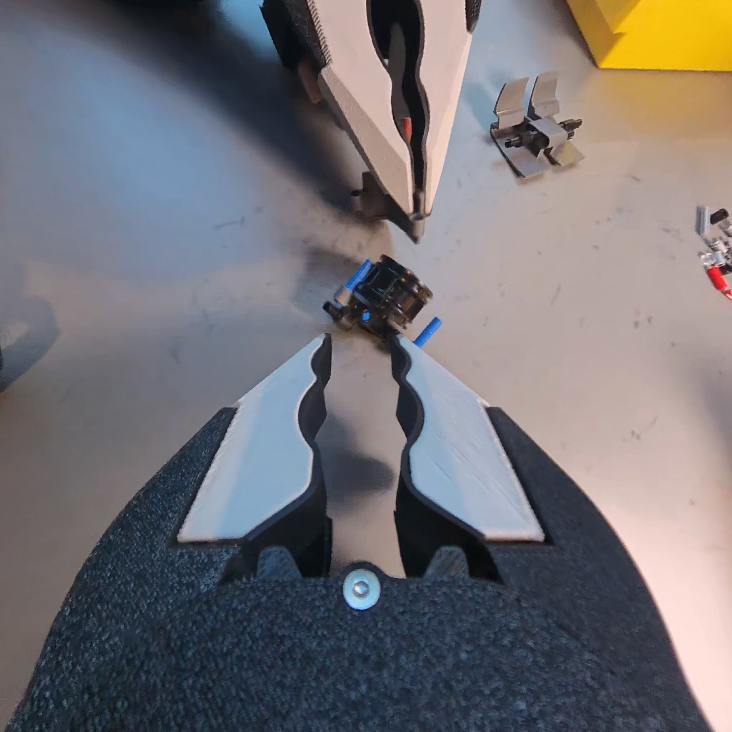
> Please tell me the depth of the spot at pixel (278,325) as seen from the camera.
161 millimeters
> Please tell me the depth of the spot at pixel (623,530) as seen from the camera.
168 millimeters
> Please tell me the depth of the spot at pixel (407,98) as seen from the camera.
144 millimeters
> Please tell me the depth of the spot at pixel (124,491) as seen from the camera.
131 millimeters
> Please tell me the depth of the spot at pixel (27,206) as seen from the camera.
152 millimeters
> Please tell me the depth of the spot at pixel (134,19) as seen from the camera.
190 millimeters
